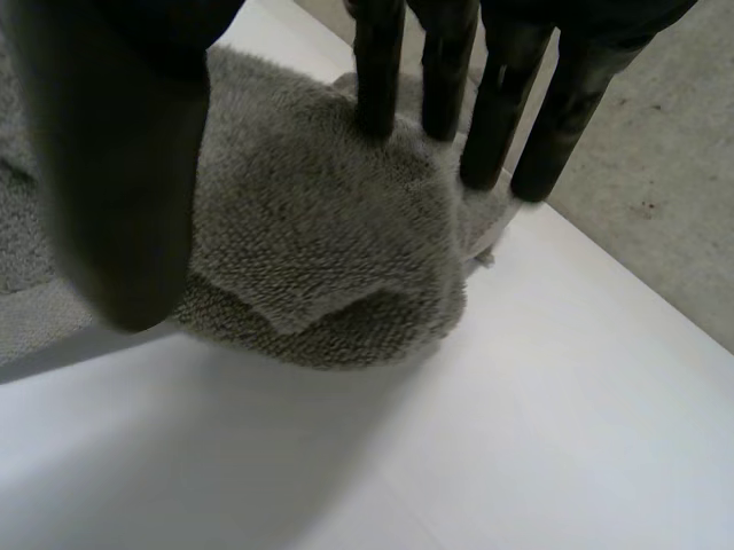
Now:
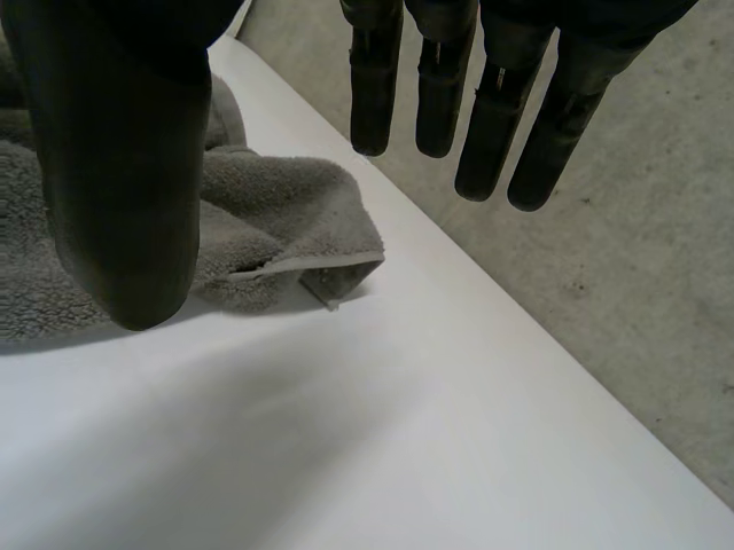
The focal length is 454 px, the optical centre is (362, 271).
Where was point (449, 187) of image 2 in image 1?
hidden
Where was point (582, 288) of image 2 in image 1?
[652, 206]
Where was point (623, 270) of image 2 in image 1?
[701, 182]
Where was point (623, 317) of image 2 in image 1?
[701, 235]
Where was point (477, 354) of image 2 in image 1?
[547, 274]
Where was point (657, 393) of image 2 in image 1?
out of view
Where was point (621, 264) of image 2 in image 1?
[698, 175]
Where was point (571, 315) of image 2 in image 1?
[640, 238]
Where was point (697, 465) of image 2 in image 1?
out of view
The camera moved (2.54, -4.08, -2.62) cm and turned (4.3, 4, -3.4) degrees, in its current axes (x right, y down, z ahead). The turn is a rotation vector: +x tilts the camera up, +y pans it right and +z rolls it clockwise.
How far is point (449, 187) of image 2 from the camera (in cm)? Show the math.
Same point in image 1: hidden, so can't triangulate
Estimated depth ≈ 70.2 cm
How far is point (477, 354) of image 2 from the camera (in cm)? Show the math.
Same point in image 1: (547, 274)
Lens distortion: small
Corrected for the turn = (547, 274) rotated by (-4.3, -4, 3.4) degrees = (510, 317)
Shift in y = 317 - 354 = -37 px
Pixels from centre = 317 - 271 = 46 px
Depth = (focal length × move down - pixels from centre × move ahead) / shift = (454 × (-4.08) - 46 × (-2.62)) / (-37) = (-1852.32 - (-120.52)) / (-37) = -1731.8 / (-37) = 46.8 cm
